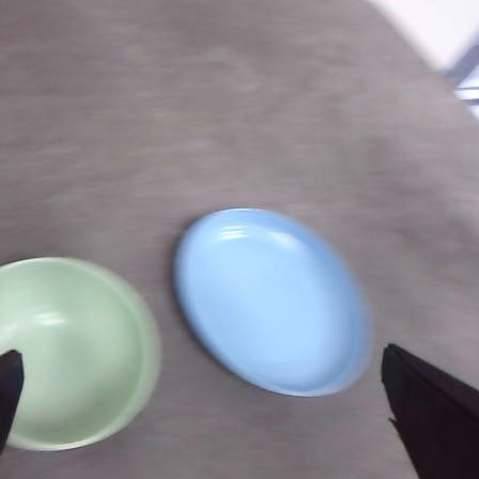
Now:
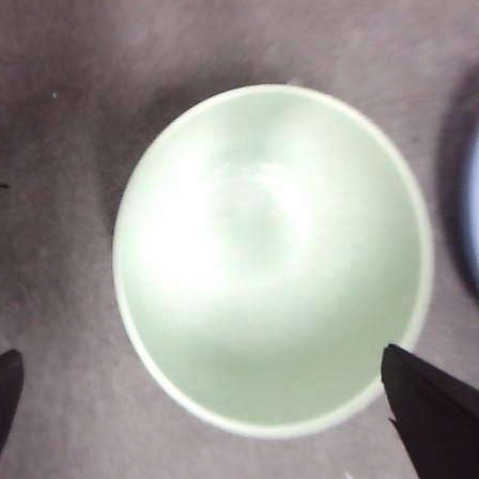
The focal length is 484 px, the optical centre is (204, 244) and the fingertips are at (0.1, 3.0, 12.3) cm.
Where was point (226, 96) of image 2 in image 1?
[6, 267]
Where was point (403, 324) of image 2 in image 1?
[137, 379]
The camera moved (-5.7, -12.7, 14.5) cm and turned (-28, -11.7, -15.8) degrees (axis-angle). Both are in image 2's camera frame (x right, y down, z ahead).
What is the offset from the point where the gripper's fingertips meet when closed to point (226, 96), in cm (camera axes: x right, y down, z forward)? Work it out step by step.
In image 1: (6, 267)
Lens distortion: small
Corrected for the turn = (6, 267) rotated by (28, 11.7, 15.8) degrees = (133, -23)
Disparity in y = -23 - 96 = -119 px
Pixels from centre = -23 - 244 = -267 px
Depth = (focal length * move down - pixels from centre * move ahead) / disparity = (484 * (-12.7) - (-267) * 14.5) / (-119) = (-6146.8 - (-3871.5)) / (-119) = -2275.3 / (-119) = 19.1 cm
Right of the camera = (x - centre x) * depth / focal length = (226 - 204) * 19.1 / 484 = 0.9 cm
Down from the camera = (y - centre y) * depth / focal length = (96 - 244) * 19.1 / 484 = -5.8 cm
Offset = (right, down, depth) - fingertips = (0.9, -5.8, 19.1) - (0.1, 3.0, 12.3) = (0.8, -8.8, 6.8) cm
Between the fingers? no
